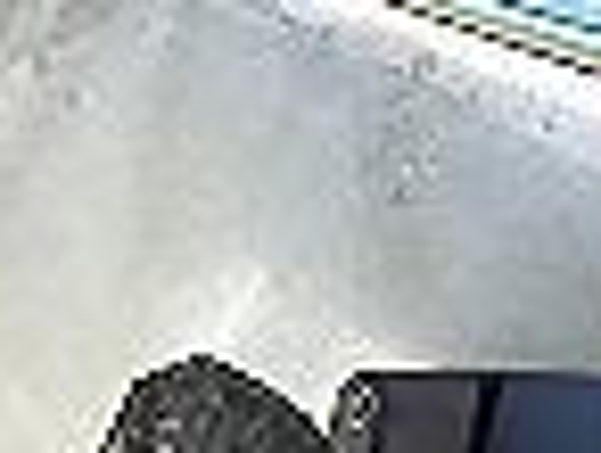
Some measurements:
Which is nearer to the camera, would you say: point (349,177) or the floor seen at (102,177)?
The closer one is point (349,177).

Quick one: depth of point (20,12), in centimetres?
I'd estimate 281.4 cm.

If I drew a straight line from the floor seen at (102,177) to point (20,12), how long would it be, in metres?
I'd say 1.111 m.

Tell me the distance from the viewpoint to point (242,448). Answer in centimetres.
Roughly 64.9 cm.

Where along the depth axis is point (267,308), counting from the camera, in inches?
Point (267,308) sits about 57.8 in away.

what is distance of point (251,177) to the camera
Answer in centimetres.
That's 162.8 cm.

